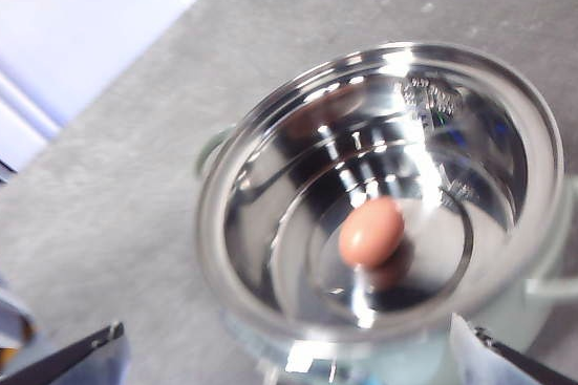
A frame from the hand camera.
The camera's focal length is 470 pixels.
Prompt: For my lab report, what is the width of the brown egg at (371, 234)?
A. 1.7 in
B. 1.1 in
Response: A

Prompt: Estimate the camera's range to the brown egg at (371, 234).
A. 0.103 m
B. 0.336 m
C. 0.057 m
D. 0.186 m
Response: B

